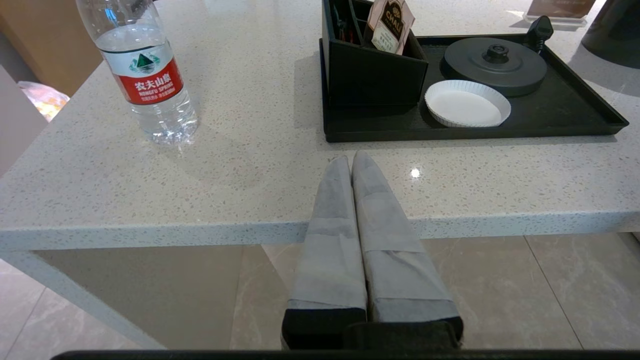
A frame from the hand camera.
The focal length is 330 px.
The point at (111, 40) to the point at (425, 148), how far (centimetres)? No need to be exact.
33

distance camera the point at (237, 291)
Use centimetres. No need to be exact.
117

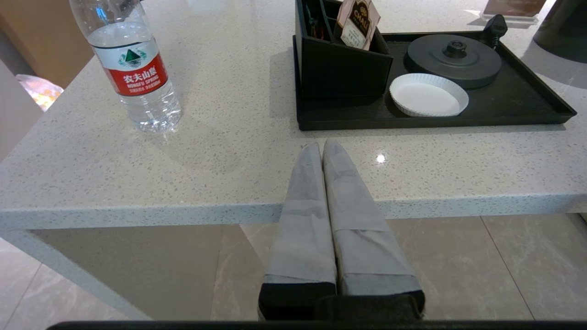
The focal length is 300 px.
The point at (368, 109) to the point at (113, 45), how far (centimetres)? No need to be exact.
30

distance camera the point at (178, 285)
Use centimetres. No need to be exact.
78

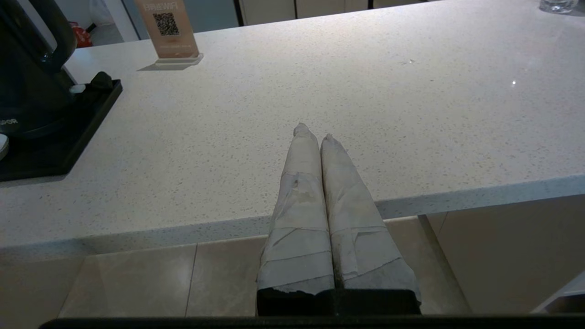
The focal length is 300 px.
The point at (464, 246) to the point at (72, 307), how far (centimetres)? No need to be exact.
151

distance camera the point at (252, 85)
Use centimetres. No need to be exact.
53

